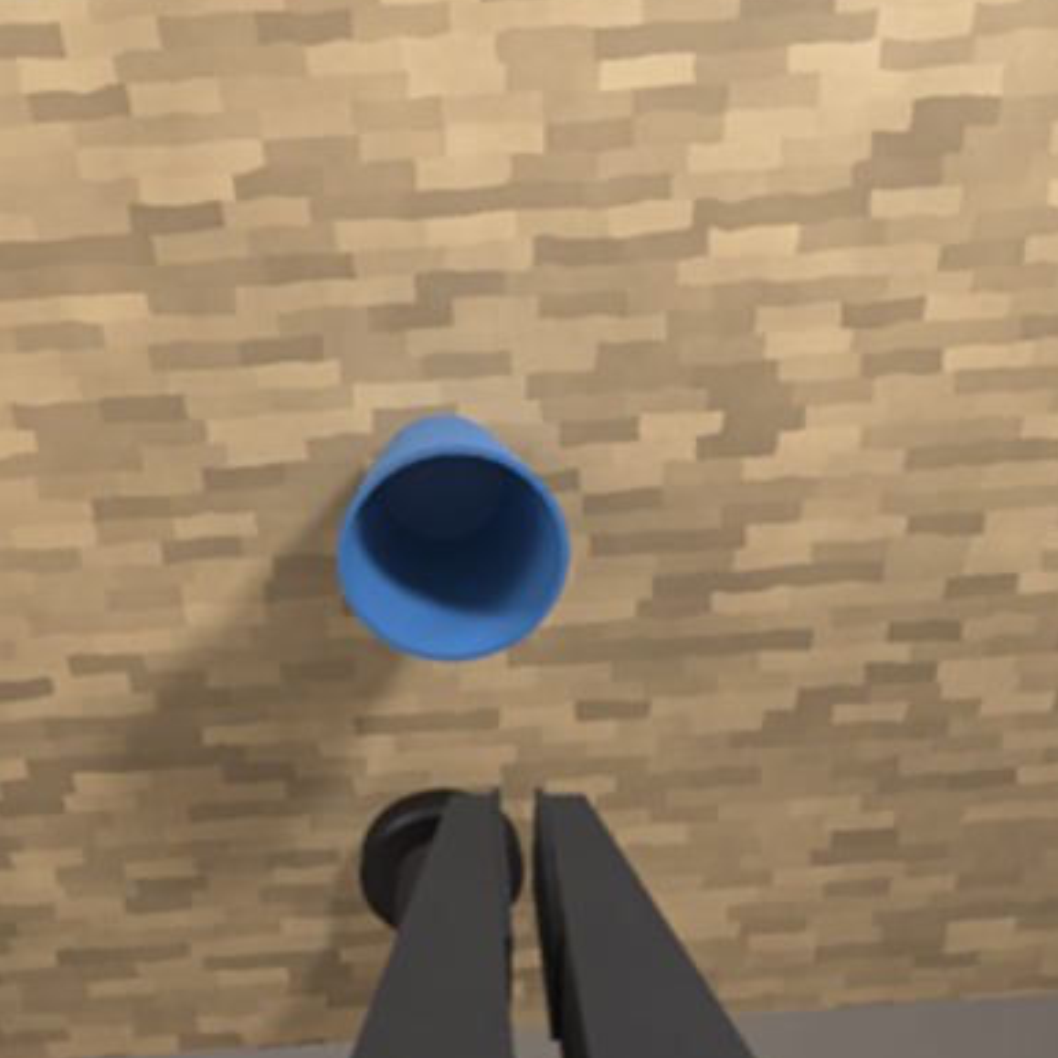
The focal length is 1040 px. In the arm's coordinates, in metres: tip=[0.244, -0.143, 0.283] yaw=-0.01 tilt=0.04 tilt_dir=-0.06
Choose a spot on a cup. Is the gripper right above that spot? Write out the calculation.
Cup: pixel (450, 544)
Where the gripper would land: (430, 345)
Gap right in the image ≈ 0.008 m
Gap up in the image ≈ -0.093 m
Image right, in the arm's axes = (cos(yaw), sin(yaw)) = (cos(-0.01), sin(-0.01)) = (1.000, -0.010)
Image up, in the arm's axes = (-sin(yaw), cos(yaw)) = (0.010, 1.000)
Move = gap right · image right + gap up · image up = 0.008 · (1.000, -0.010) + (-0.093) · (0.010, 1.000) = (0.007, -0.093) m
Goal = tip + move = (0.244, -0.143) + (0.007, -0.093) = (0.251, -0.236) m
Distance to move = √(0.007² + (-0.093)²) = 0.093 m
Lined up (within 0.02 m)? 0.093 ≥ 0.02, so no
